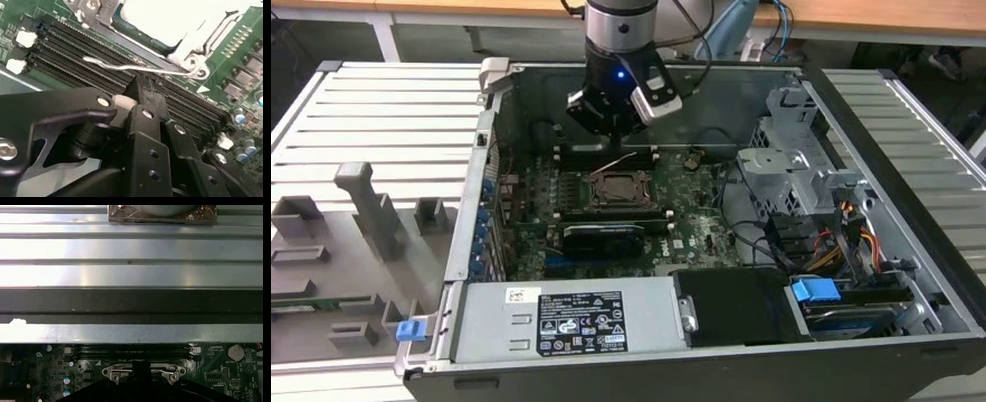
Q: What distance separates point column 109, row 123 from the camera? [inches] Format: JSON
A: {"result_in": 4.3}
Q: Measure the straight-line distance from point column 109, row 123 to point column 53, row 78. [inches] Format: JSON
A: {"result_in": 4.1}
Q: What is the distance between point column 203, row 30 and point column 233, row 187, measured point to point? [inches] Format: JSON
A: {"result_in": 3.9}
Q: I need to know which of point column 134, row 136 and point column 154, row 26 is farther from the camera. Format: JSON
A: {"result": "point column 154, row 26"}
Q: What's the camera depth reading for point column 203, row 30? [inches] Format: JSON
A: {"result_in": 6.8}
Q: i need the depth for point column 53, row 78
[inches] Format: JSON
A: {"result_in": 7.9}
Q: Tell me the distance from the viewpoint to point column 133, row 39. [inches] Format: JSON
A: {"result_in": 7.2}
